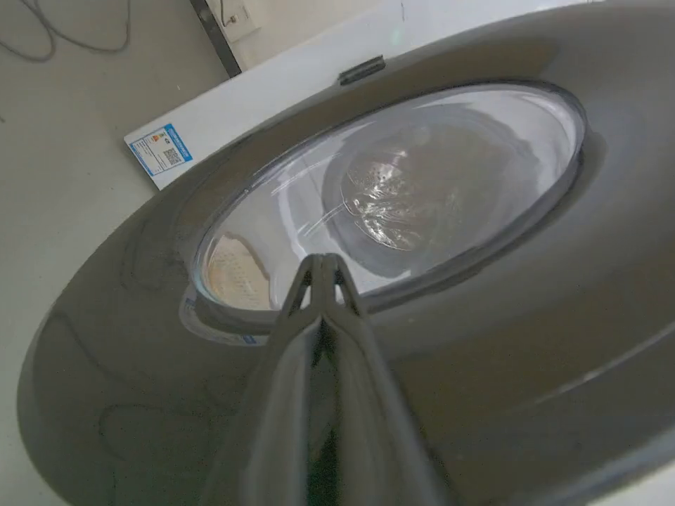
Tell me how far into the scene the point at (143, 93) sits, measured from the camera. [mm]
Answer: 662 mm
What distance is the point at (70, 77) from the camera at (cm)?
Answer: 53.7 cm
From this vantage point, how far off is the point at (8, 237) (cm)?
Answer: 43.4 cm
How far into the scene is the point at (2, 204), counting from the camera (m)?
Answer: 0.432 m
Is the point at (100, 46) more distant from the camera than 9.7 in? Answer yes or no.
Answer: yes
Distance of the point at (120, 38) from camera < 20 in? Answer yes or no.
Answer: no
